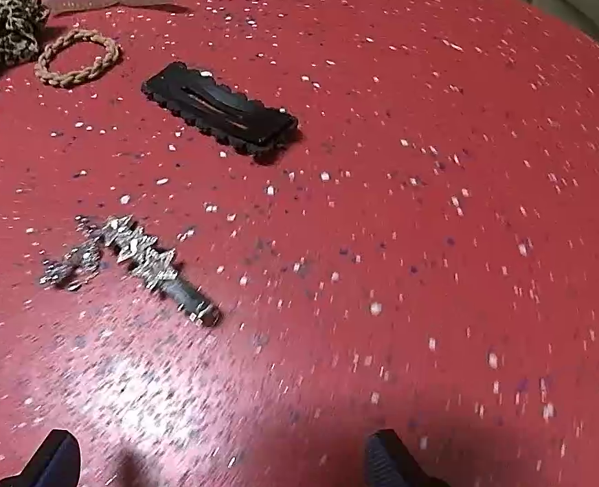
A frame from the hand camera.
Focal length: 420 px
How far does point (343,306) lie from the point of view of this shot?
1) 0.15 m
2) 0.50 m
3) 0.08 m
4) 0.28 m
1)
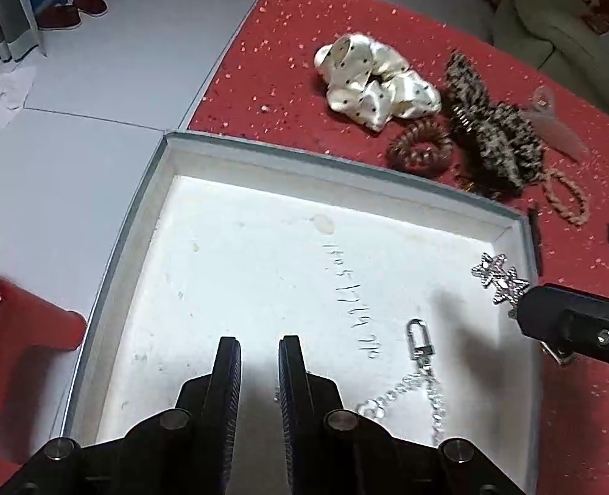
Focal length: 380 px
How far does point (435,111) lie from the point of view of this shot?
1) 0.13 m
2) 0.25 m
2)
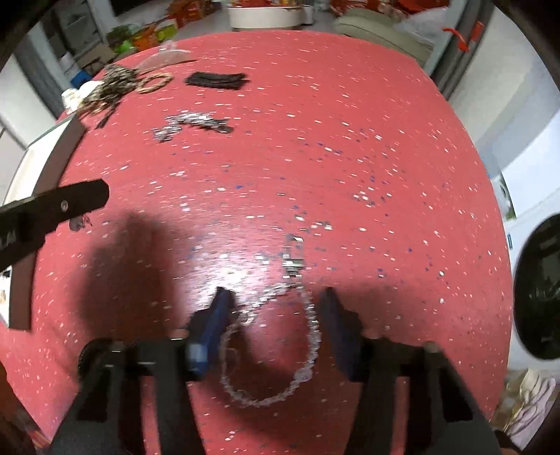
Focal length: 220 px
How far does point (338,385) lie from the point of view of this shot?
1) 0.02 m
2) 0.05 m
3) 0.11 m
3)
